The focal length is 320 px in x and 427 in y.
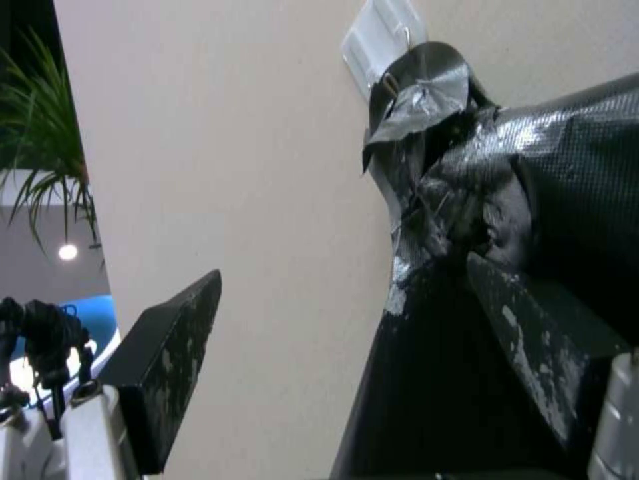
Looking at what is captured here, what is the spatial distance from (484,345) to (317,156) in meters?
0.14

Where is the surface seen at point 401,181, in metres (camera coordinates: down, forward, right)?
(-0.022, 0.154, 0.040)

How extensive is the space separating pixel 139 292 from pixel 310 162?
0.39 meters

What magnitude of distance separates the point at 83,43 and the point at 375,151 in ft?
2.40

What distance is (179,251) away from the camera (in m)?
0.39

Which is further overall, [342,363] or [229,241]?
[229,241]

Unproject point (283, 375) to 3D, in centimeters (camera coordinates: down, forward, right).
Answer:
(8.2, 26.8, -2.8)

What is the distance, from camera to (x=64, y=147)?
107.2cm

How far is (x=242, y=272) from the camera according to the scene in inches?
11.74

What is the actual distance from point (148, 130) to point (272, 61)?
27.2 cm

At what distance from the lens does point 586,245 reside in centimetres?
10.1

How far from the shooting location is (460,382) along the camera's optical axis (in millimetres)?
131

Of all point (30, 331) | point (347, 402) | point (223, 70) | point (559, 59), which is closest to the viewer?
point (559, 59)

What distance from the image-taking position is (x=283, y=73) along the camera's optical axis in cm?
24.8

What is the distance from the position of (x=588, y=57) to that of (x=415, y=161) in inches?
2.98

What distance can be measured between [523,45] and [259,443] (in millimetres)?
294

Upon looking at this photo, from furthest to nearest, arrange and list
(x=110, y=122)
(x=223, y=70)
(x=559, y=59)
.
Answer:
(x=110, y=122) > (x=223, y=70) > (x=559, y=59)

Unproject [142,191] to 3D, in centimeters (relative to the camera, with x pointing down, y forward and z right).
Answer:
(-5.7, 47.2, -25.6)

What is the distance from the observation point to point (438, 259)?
0.470 feet

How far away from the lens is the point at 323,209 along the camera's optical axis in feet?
0.74

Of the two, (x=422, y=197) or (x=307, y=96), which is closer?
(x=422, y=197)

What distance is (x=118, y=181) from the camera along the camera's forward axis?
54.5 centimetres
